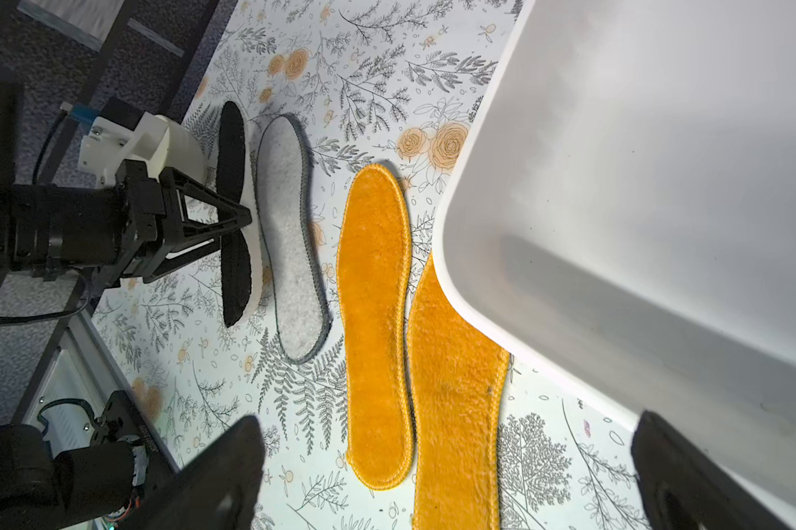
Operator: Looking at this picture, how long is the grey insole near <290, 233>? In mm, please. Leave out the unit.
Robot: 260
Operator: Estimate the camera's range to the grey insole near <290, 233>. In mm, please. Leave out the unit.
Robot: 372
